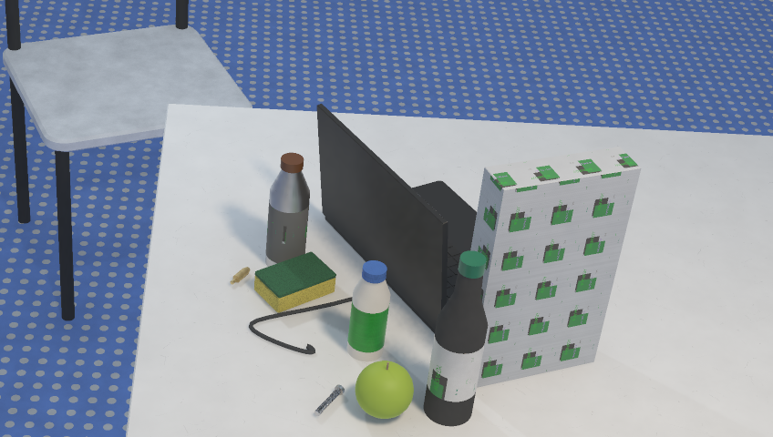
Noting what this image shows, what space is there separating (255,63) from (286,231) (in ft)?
7.30

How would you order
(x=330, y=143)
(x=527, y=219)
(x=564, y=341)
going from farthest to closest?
(x=330, y=143), (x=564, y=341), (x=527, y=219)

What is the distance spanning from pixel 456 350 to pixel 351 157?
0.36m

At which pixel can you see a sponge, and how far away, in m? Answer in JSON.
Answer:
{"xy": [294, 281], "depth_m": 1.837}

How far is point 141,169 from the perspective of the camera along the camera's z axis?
351.6 centimetres

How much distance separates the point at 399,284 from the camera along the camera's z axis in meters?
1.87

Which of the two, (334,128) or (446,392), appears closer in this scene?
(446,392)

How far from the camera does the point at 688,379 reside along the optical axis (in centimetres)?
180.4

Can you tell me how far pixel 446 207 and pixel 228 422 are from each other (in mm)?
549

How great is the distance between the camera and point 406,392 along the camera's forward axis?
165.6 cm

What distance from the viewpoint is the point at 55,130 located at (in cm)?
277.3

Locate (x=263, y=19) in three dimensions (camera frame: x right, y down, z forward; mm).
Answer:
(-373, -606, 4253)

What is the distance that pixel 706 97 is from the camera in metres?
4.13

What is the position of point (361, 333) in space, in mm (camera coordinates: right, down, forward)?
(-31, 144, 1744)

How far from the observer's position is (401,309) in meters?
1.86

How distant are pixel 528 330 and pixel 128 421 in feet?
1.62

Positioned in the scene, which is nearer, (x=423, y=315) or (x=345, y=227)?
(x=423, y=315)

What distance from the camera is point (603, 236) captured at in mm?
1682
